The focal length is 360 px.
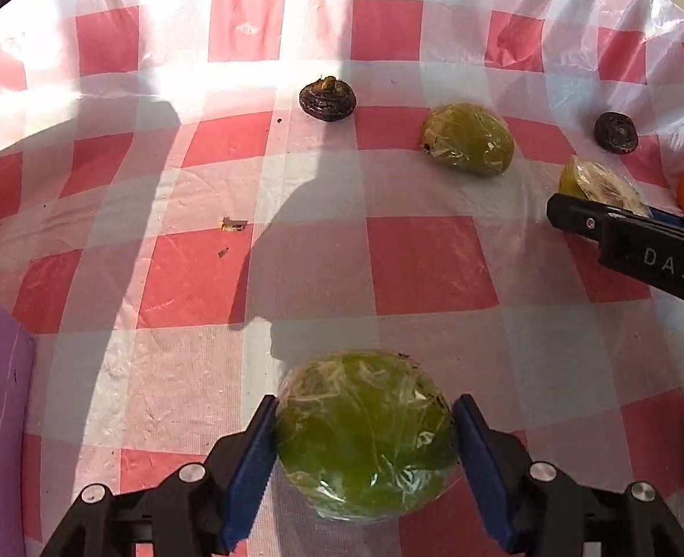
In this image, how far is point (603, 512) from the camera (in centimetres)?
5.2

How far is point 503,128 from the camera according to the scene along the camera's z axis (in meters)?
0.188

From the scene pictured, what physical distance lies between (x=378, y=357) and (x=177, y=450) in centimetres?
9.0

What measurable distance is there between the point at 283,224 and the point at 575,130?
0.837ft

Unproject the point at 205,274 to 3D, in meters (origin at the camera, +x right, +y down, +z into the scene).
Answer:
(-0.066, -0.003, 0.164)

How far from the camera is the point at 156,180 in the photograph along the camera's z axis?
0.668ft

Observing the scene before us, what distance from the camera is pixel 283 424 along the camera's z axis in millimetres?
97

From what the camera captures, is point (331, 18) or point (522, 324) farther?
point (331, 18)

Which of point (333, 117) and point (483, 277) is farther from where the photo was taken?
point (333, 117)

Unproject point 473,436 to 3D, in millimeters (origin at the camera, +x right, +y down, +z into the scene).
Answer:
(36, 43, 88)

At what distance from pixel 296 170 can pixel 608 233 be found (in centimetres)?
16.2

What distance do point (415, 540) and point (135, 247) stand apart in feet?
0.635

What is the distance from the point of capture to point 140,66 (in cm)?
21.0

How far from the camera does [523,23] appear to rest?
0.215 meters

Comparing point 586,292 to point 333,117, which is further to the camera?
point 333,117

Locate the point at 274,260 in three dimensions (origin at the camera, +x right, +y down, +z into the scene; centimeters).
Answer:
(-3.2, -0.9, 16.7)

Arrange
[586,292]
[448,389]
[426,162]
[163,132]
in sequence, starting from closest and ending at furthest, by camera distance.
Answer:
1. [448,389]
2. [586,292]
3. [426,162]
4. [163,132]

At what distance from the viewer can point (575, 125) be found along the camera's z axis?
24.3 cm

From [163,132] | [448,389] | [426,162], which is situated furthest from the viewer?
[163,132]

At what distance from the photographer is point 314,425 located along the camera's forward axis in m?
0.090

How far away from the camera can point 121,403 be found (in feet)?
0.427

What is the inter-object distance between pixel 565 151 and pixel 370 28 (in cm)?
17.5

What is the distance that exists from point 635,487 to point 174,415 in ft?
0.518
